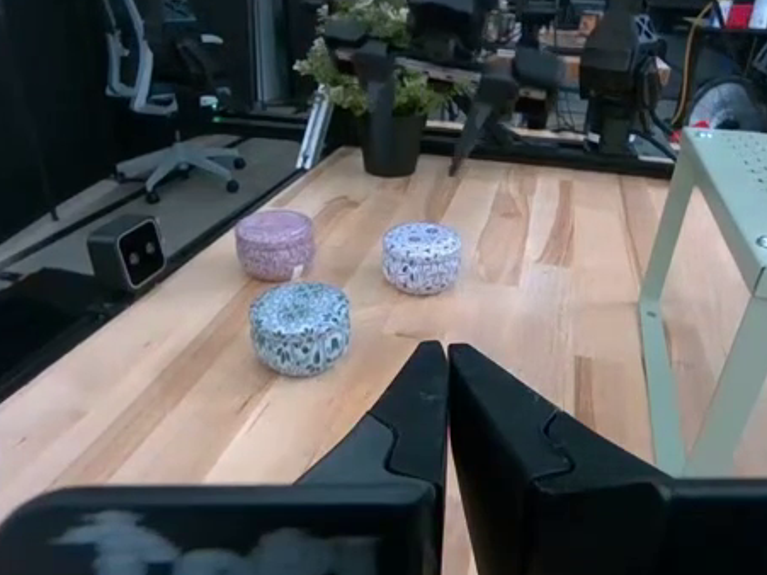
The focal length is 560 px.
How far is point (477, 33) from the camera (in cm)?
40.5
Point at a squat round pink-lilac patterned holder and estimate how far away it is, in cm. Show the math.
Location: (276, 240)
Edges: (238, 249), (313, 243)
Apparent size = √((313 − 238)² + (249 − 243)²) = 75 px
Physical size ≈ 5.8 cm
Depth = focal length × physical size / apparent size = 560 × 5.8 / 75 = 43.3 cm
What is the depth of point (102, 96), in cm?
305.6
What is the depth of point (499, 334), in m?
0.394
